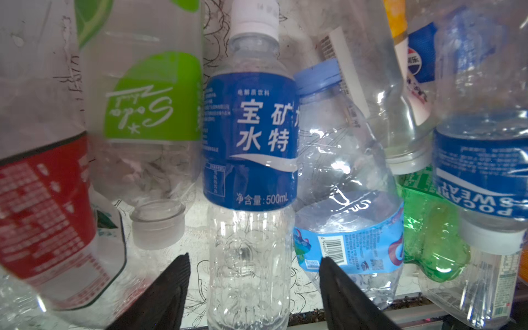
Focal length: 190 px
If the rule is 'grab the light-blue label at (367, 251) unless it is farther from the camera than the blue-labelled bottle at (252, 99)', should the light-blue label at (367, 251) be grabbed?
no
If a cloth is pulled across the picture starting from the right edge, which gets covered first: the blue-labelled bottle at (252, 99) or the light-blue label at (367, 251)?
the light-blue label
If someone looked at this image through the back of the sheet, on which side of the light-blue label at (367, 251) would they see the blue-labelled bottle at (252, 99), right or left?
right
